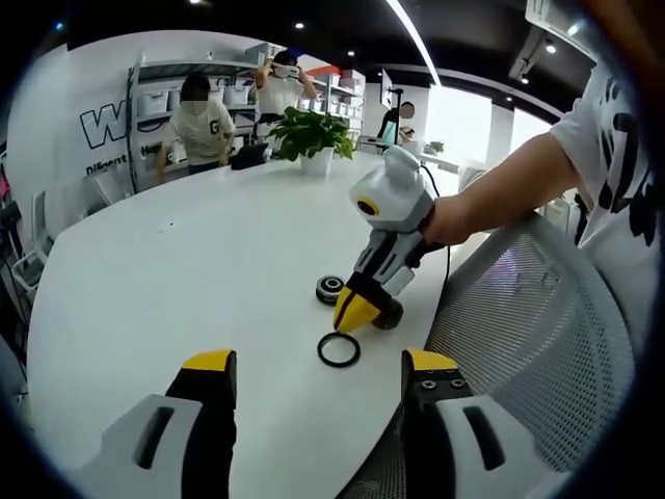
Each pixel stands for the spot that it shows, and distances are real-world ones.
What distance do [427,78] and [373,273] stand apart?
5.571 meters

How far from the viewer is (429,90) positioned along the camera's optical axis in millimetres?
3667

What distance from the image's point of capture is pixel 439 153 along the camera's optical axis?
3224mm

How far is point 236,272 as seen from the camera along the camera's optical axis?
1.070 ft

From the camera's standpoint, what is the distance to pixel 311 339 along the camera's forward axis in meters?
0.237

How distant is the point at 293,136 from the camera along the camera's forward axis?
81.1cm

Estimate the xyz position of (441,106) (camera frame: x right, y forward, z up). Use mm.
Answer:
(2520, 3694, 3327)

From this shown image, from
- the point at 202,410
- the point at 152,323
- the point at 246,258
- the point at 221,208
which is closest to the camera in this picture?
the point at 202,410

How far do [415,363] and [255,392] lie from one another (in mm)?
163

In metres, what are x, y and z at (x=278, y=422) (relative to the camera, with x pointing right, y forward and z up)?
(-0.046, 0.151, -0.152)

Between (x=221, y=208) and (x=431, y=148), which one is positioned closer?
(x=221, y=208)

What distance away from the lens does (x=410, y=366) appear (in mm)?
90

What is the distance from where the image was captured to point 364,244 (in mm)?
427

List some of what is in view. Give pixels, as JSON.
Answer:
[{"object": "white wall", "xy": [105, 127]}]

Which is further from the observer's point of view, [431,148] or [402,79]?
[402,79]

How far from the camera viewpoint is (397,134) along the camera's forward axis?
1.852 m

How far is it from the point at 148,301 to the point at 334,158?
4.539ft

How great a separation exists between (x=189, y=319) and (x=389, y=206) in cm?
27.6
